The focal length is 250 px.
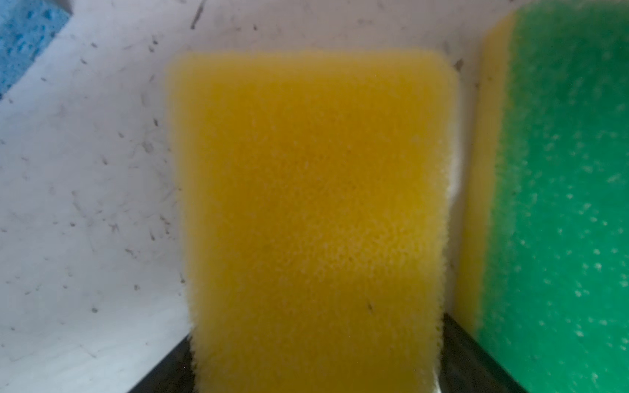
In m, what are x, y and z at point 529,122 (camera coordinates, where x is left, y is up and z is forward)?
(-0.057, 0.018, 0.062)

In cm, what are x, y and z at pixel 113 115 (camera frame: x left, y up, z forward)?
(6.9, 2.6, 8.8)

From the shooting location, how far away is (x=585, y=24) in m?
0.057

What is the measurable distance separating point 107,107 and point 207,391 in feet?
0.299

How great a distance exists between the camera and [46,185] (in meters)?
0.094

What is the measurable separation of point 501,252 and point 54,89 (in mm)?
152

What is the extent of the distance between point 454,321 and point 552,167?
0.056 metres

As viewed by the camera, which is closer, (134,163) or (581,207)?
(581,207)

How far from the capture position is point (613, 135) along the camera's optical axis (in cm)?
6.1

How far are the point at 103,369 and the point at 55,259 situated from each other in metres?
0.045

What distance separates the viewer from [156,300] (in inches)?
3.95

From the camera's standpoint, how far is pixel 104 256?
3.87 inches

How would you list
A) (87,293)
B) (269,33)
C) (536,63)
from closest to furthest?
(536,63) → (269,33) → (87,293)

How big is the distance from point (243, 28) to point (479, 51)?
7.8cm

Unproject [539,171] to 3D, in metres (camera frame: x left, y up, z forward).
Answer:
(-0.061, 0.006, 0.065)

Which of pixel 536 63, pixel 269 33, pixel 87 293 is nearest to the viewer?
pixel 536 63

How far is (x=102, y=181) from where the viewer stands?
93 millimetres

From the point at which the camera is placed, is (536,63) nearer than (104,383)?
Yes

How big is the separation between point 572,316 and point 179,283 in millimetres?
130

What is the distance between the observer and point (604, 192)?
6.4 cm

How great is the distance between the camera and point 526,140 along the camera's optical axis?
6.3 centimetres

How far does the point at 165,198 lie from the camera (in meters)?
0.093
